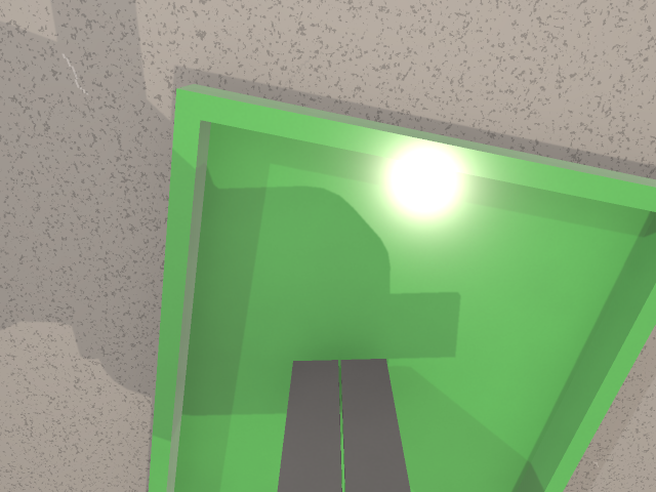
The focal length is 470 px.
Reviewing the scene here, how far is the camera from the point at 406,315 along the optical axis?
144 mm

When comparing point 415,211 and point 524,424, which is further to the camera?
point 524,424

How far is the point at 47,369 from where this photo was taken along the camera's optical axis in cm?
15.7

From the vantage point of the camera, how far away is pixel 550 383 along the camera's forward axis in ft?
0.505

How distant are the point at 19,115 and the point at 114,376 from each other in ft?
0.282

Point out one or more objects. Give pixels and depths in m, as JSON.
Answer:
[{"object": "tray", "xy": [395, 279], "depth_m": 0.139}]

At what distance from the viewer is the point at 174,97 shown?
0.401 ft

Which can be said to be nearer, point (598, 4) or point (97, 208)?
point (598, 4)

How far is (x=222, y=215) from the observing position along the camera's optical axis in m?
0.132

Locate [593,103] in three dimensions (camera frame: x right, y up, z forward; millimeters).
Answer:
(69, 37, 122)

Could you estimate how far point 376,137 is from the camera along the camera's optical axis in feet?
0.366

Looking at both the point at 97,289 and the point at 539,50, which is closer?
the point at 539,50

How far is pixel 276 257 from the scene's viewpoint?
5.38 inches

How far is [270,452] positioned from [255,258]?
76 millimetres

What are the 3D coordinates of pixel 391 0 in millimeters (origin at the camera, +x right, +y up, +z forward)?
(15, 59, 113)

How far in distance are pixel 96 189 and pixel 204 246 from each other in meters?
0.034

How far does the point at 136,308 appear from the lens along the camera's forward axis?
5.79 inches

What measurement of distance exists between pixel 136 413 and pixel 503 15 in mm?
166
